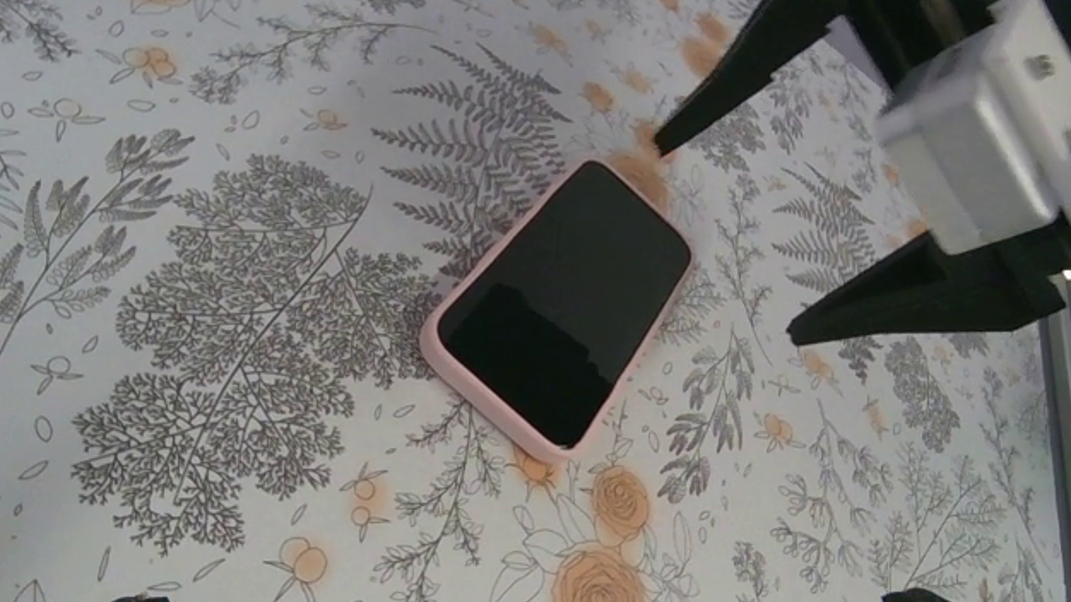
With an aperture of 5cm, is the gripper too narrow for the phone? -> Yes
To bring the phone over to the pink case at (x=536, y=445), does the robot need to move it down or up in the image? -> Down
